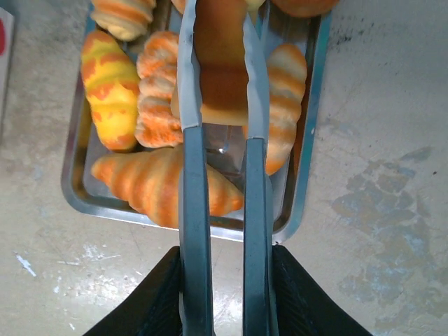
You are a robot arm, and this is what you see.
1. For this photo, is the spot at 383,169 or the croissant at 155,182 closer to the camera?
croissant at 155,182
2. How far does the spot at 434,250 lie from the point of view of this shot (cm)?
27.7
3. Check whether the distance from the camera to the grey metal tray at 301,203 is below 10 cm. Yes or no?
No
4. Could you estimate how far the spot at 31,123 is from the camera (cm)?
31.2
